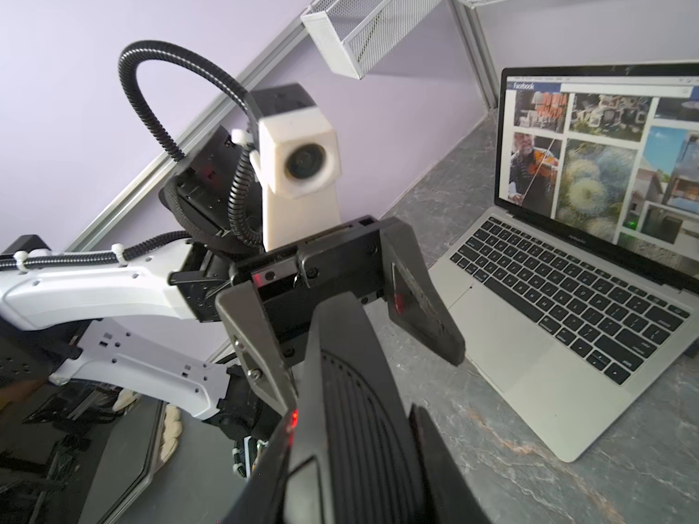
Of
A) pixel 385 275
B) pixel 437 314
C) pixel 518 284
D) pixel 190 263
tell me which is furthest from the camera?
pixel 518 284

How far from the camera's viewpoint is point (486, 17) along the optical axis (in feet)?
2.03

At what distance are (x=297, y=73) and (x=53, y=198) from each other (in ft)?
1.65

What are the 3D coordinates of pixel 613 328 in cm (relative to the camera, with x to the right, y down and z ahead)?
(29.8, 7.0, 35.3)

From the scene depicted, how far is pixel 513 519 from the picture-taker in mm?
322

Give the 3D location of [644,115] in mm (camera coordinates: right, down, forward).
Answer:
(290, -135, 301)

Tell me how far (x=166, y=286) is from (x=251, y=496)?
245mm

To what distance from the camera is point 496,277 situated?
46.7cm

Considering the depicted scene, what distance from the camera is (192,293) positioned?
26.8 centimetres

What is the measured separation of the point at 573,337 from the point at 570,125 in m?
0.24

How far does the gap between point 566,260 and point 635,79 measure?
206 millimetres

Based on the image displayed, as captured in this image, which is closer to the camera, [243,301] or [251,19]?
[243,301]

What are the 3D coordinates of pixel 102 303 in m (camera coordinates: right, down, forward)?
(-0.235, 0.037, 0.299)

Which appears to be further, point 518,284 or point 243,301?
point 518,284

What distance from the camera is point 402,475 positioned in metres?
0.07

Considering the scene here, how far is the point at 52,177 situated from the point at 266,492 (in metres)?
0.73

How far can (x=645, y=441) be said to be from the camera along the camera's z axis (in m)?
0.30

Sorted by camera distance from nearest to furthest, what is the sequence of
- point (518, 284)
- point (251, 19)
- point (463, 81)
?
point (518, 284)
point (251, 19)
point (463, 81)

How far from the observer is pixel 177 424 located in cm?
75.2

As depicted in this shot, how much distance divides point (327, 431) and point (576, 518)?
36.6 centimetres

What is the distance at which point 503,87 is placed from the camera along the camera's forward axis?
16.91 inches

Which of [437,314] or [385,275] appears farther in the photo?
[385,275]

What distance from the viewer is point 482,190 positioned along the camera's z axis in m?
0.59
